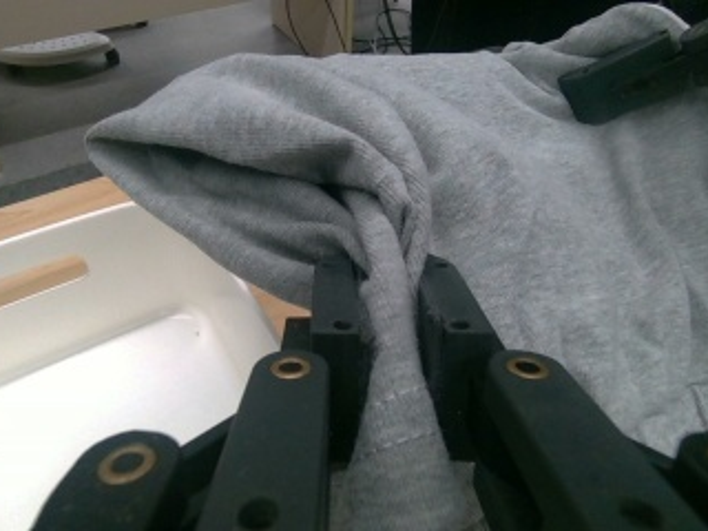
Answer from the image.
Is the spot at pixel [594, 304] at less than 3 in from the camera?
A) Yes B) No
Answer: B)
Distance of the spot at pixel [9, 337] from the lens?
A) 50.3 in B) 17.9 in C) 30.0 in D) 10.7 in
Answer: D)
please estimate depth for the spot at pixel [257, 138]
A) 4.3 in B) 2.3 in
Answer: A)
Give the depth of the spot at pixel [706, 89] relative to the camera.
A) 14.8 in B) 28.9 in C) 7.5 in
Answer: C)
